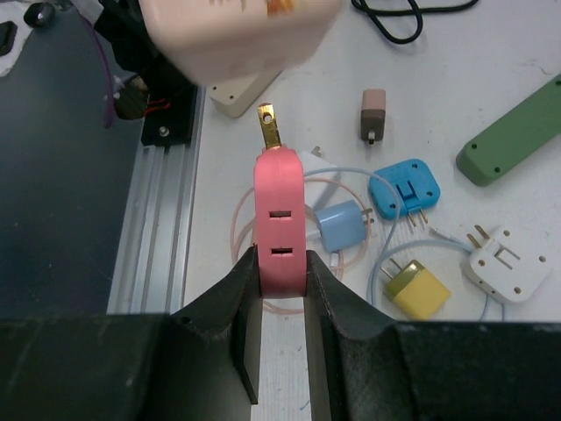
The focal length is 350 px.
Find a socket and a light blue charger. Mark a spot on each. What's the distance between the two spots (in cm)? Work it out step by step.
Socket: pixel (237, 35), depth ~ 9.3 cm
Light blue charger: pixel (342, 224), depth ~ 33.3 cm
Difference in the image plane ~ 8.7 cm
Depth difference = 33.3 - 9.3 = 24.0 cm
Total distance = sqrt(difference in the image plane**2 + depth difference**2) = sqrt(8.7**2 + 24.0**2) = 25.5 cm
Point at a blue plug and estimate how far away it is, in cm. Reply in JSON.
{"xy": [403, 189], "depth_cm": 36.1}
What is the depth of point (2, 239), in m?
0.453
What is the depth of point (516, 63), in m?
0.413
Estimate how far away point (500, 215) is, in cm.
34.6
